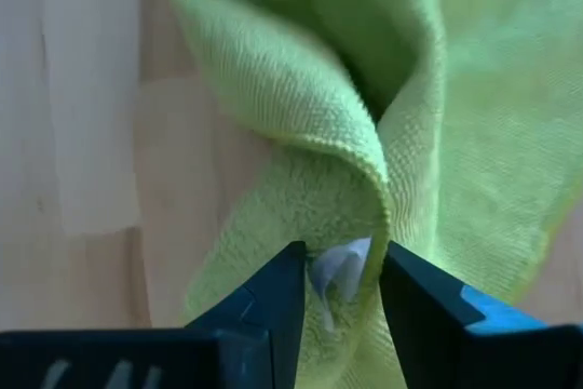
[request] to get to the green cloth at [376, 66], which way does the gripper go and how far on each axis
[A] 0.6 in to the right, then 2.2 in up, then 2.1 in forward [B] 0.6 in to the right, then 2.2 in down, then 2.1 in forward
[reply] [A] 0.6 in to the right, then 2.2 in up, then 2.1 in forward
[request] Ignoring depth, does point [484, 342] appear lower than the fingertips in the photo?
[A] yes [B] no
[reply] [A] yes
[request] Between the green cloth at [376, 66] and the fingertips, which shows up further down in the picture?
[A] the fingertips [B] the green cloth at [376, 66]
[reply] [A] the fingertips
